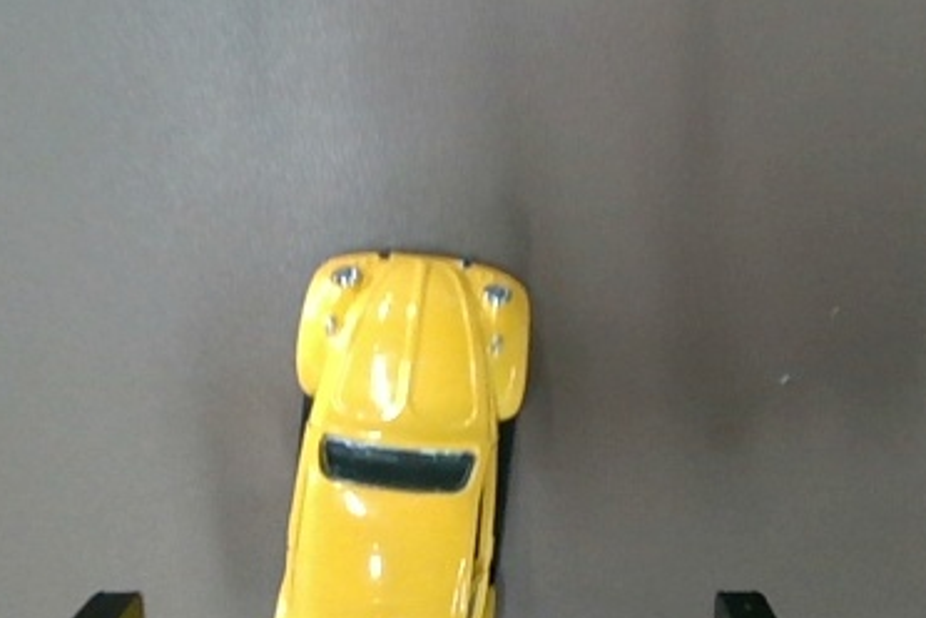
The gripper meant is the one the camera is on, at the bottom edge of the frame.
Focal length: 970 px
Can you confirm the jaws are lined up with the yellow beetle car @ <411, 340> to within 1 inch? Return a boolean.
false

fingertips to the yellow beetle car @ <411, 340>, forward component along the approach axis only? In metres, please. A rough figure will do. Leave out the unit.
0.02

